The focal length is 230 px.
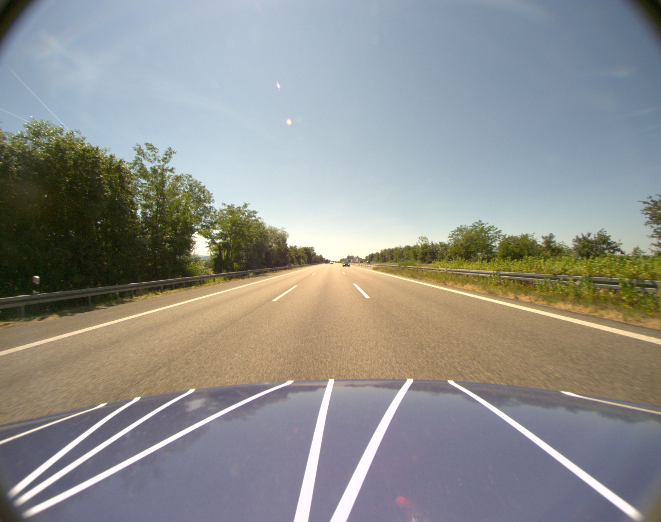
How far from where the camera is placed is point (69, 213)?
1085 cm

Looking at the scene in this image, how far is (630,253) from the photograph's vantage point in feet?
90.9

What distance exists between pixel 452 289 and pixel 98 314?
1500cm

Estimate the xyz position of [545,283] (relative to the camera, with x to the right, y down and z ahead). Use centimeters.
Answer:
(793, 75, 863)

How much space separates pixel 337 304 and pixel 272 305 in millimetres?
2502

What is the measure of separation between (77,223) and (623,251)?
5052cm

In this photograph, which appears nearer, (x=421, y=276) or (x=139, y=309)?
(x=139, y=309)

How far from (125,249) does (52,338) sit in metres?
12.3

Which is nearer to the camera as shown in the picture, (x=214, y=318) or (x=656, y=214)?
(x=214, y=318)

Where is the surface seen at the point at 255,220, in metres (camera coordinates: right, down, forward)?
(-11.06, -6.30, 33.61)

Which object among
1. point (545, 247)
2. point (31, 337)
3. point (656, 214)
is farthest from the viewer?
point (545, 247)

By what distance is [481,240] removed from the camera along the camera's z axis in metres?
47.4

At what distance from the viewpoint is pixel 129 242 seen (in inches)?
614

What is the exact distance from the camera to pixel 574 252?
3047 cm

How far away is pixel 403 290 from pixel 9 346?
42.0 ft

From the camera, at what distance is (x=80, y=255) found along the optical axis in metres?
11.6

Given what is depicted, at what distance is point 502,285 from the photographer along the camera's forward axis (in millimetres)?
11410

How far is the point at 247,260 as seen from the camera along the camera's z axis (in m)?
36.6

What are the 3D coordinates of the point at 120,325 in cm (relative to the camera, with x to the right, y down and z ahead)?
(-615, 180, 676)

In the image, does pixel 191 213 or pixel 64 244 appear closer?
pixel 64 244

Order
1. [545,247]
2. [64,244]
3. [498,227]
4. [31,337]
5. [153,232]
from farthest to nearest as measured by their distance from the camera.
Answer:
[498,227] → [545,247] → [153,232] → [64,244] → [31,337]

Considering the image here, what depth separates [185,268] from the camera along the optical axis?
64.6 feet

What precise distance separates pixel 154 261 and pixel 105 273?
3.64 meters
